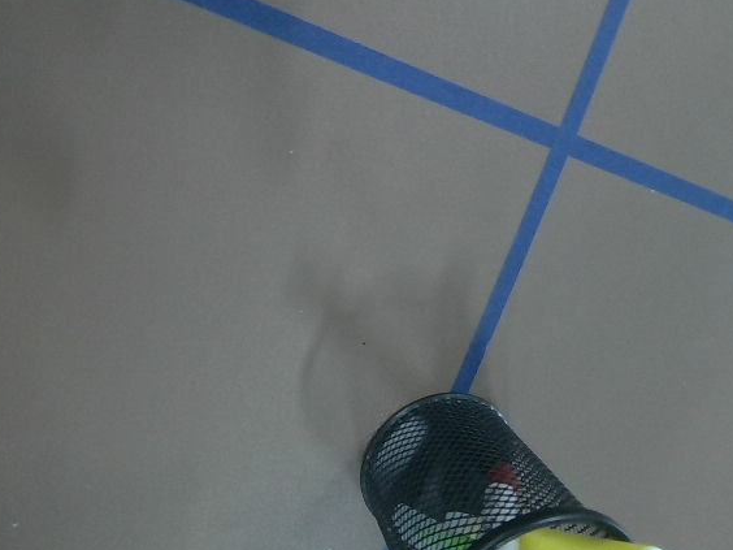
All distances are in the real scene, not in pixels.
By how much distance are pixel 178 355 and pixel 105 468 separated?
0.202 feet

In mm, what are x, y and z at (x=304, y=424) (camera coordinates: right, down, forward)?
(-29, 70, 284)

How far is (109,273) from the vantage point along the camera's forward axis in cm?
24.0

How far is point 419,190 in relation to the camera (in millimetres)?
265

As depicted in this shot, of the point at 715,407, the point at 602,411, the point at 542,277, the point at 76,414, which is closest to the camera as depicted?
the point at 76,414

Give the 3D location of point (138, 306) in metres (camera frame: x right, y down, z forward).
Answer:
(-0.094, 0.013, 0.247)

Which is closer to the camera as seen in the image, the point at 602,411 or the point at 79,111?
the point at 79,111

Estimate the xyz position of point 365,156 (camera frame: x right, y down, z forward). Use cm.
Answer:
(0.0, -5.0, 25.5)

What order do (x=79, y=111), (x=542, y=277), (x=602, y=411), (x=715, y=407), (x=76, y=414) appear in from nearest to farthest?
(x=79, y=111)
(x=76, y=414)
(x=542, y=277)
(x=602, y=411)
(x=715, y=407)

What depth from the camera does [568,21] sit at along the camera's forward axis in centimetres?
26.1

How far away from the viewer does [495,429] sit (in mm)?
286

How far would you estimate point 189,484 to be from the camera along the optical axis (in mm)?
277

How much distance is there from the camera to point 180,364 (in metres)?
0.259

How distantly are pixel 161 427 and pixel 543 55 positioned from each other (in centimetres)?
23.4

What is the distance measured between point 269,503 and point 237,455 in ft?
0.105

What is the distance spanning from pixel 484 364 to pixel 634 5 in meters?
0.178

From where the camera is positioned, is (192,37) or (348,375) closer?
(192,37)

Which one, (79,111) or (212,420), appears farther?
(212,420)

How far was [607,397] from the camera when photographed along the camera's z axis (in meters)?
0.329

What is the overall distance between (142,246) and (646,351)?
0.261 m

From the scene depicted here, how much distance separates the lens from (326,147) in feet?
0.817

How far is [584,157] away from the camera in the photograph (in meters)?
0.283

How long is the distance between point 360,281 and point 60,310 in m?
0.124
